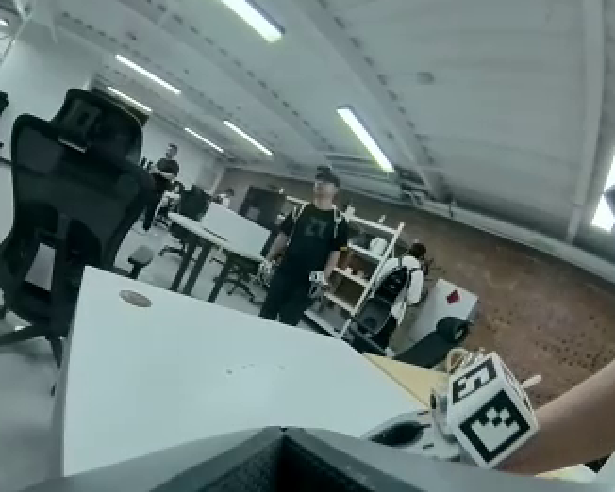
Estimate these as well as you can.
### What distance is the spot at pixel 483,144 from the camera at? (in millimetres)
Approx. 2792 millimetres

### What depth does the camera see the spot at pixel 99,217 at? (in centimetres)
Approx. 76.0 centimetres

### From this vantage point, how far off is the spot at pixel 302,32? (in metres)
Approx. 2.556 metres

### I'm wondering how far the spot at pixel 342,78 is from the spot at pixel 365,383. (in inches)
Approx. 126.9 inches

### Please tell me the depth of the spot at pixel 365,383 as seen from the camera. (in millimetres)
Approx. 620 millimetres

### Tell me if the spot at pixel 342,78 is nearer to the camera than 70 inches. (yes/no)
No

